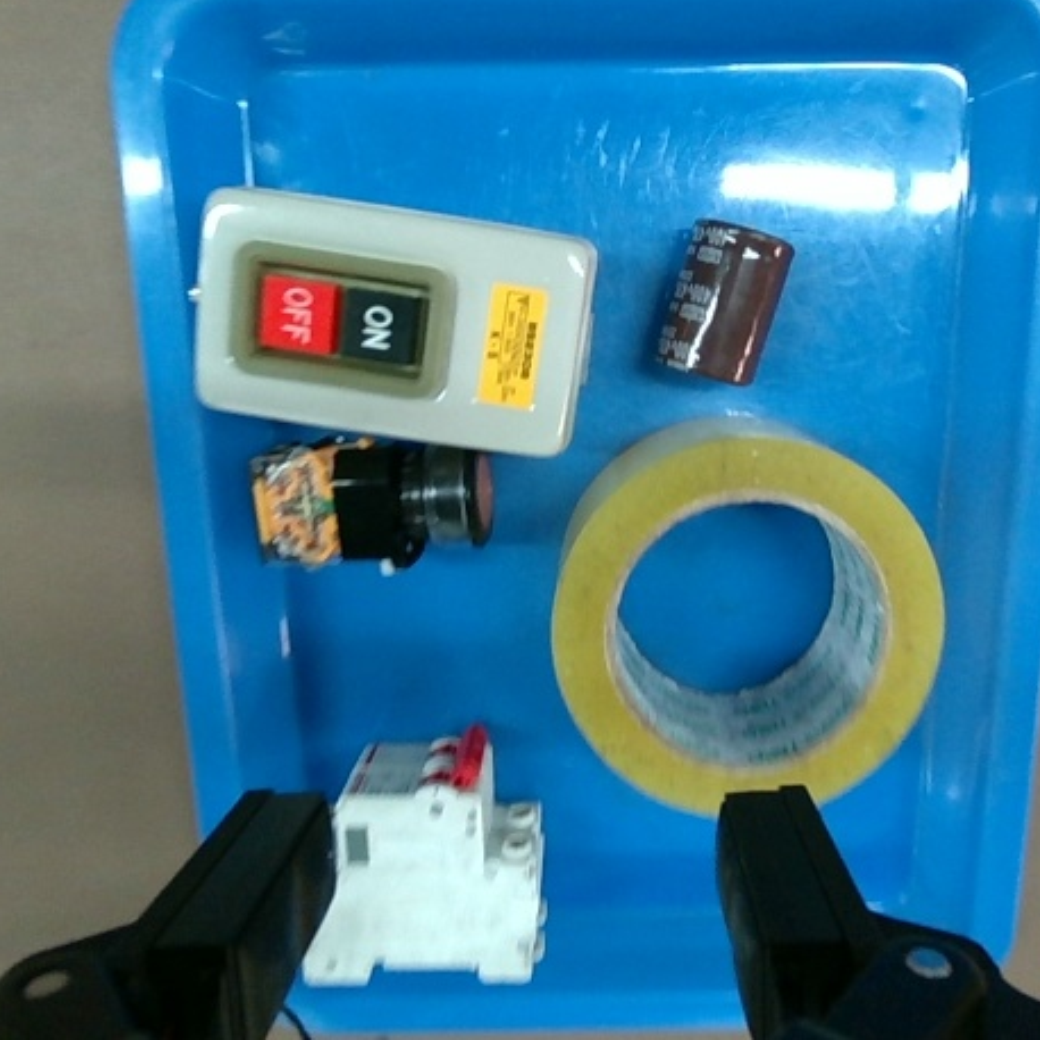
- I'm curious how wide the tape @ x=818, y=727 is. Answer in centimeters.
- About 10.9 cm.
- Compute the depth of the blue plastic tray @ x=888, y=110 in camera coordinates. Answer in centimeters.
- Close to 25.7 cm.
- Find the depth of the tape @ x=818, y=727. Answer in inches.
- Maybe 10.3 in.
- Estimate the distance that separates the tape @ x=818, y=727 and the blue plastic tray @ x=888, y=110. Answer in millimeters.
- Around 184 mm.
